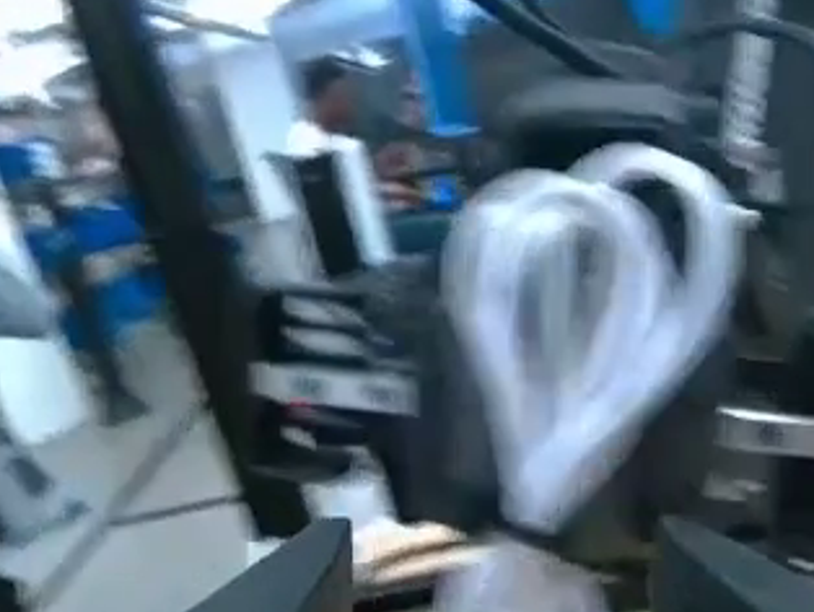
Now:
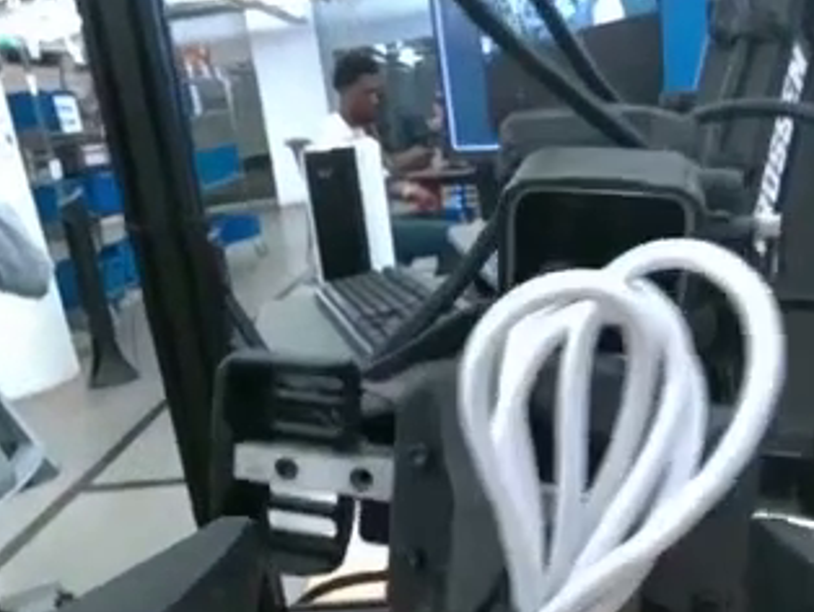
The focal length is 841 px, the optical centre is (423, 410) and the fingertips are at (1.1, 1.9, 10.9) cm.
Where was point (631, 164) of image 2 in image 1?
[610, 95]
